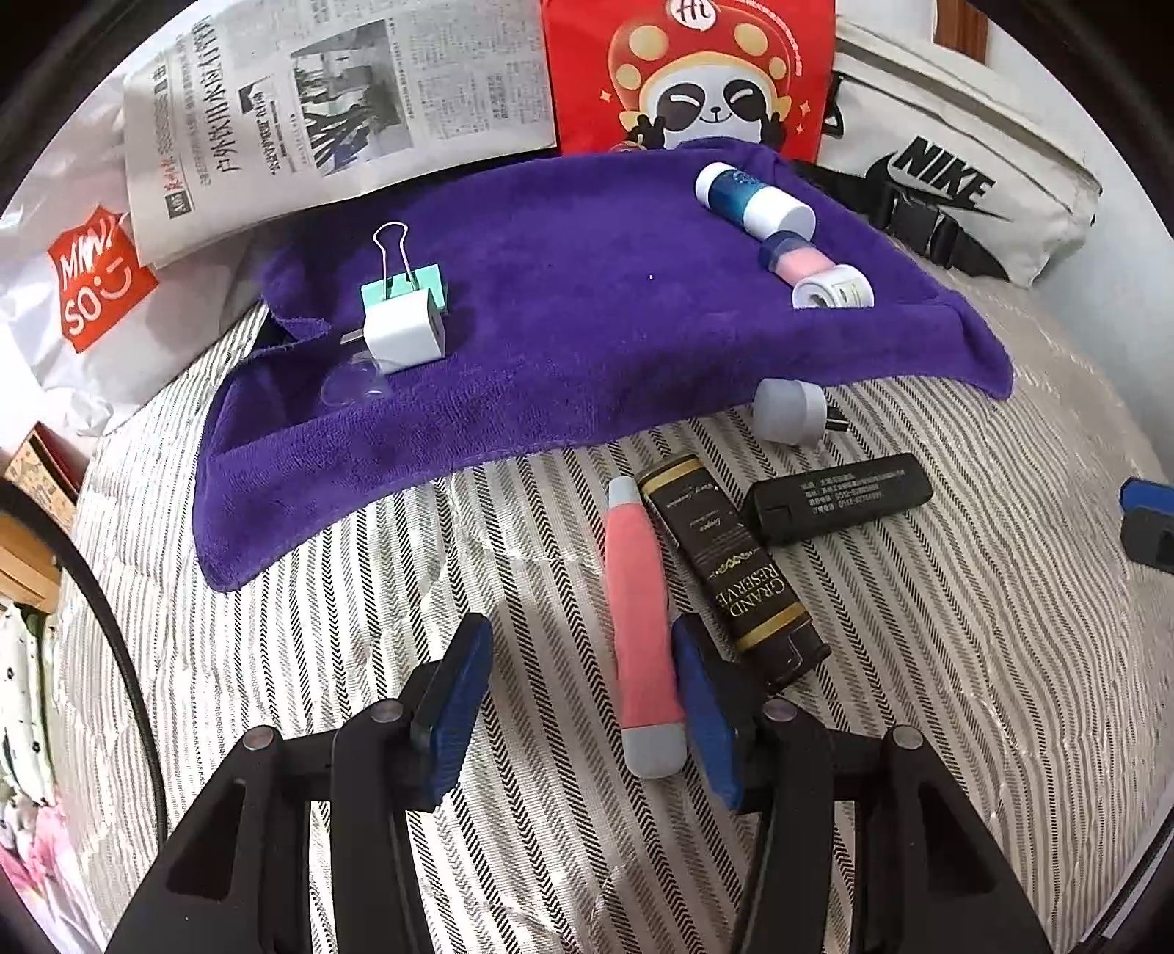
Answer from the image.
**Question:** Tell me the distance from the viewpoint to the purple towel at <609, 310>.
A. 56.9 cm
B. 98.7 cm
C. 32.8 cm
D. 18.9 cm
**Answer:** D

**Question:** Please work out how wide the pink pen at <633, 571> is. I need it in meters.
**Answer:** 0.015 m

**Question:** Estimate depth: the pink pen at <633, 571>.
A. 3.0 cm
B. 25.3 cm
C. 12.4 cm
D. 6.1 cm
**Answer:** C

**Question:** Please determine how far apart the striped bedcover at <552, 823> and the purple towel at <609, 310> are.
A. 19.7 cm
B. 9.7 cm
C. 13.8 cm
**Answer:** A

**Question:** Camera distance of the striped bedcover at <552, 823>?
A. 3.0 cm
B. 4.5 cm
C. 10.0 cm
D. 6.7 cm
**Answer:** C

